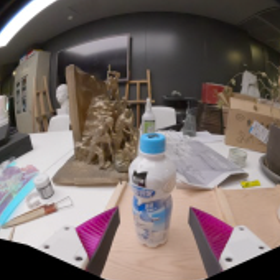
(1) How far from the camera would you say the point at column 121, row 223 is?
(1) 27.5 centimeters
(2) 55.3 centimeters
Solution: 1
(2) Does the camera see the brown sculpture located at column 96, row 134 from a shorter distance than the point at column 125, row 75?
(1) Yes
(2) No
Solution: 1
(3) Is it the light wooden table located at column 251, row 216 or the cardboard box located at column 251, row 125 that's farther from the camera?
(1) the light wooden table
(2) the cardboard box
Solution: 2
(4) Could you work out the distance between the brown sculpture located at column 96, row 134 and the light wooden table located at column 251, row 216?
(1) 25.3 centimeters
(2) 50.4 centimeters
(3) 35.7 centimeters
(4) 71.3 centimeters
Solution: 2
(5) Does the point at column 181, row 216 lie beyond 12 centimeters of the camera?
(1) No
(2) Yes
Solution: 2
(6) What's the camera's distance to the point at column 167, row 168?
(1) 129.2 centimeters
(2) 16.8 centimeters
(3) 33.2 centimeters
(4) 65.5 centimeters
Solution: 2
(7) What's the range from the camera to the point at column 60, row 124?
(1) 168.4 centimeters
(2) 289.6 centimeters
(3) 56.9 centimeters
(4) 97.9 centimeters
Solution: 1
